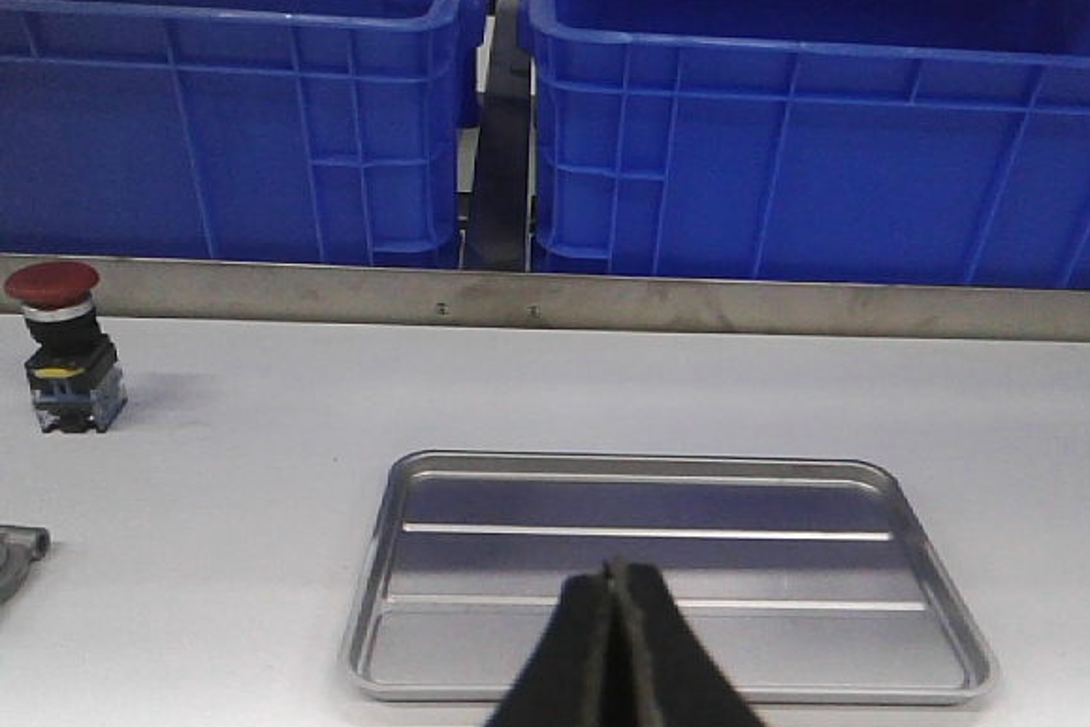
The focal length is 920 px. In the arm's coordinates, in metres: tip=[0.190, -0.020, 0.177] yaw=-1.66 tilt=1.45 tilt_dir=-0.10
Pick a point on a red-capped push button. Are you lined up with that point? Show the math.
Red-capped push button: at (57, 343)
Where the gripper would land if it went straight down: below the picture
Error right in the picture ~ -0.253 m
Error up in the picture ~ 0.306 m
Picture right, in the arm's axes = (cos(yaw), sin(yaw)) = (cos(-1.66), sin(-1.66)) = (-0.089, -0.996)
Picture up, in the arm's axes = (-sin(yaw), cos(yaw)) = (0.996, -0.089)
Move = error right * picture right + error up * picture up = -0.253 * (-0.089, -0.996) + 0.306 * (0.996, -0.089) = (0.327, 0.225) m
Goal = tip + move = (0.190, -0.020) + (0.327, 0.225) = (0.517, 0.205) m
Length of the move = sqrt(0.327**2 + 0.225**2) = 0.397 m
Lined up (within 0.02 m)? 0.397 >= 0.02, so no
